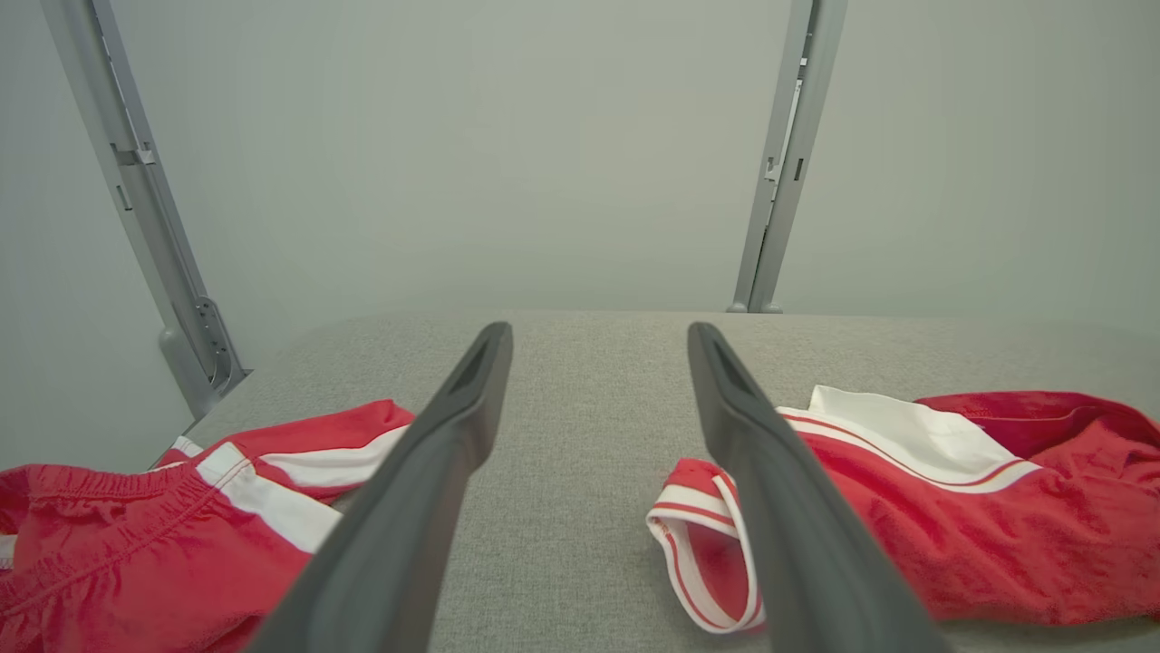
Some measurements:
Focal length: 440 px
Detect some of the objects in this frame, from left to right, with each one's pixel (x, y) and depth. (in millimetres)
red shorts: [192, 551]; 195 mm
red and white shirt: [1035, 507]; 211 mm

